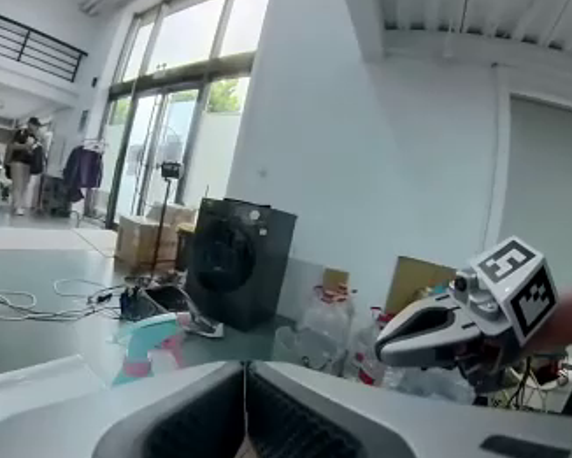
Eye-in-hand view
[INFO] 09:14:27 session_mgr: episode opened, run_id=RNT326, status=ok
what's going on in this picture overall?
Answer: A gripper camera looks across a bright room with tall windows, a dark front-loading washer, clear plastic jugs, cardboard boxes, a second gripper with black and white markers, and a person in the background.
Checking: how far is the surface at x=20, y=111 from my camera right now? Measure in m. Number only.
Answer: 4.04
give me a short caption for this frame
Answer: Gripper view of a bright, cluttered room
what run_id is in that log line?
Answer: The run_id is RNT326.
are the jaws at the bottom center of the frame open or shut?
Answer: Shut
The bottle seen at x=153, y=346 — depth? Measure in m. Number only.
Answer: 0.26
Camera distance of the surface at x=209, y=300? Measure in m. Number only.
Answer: 1.95
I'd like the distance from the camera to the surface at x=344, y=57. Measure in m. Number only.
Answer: 2.45
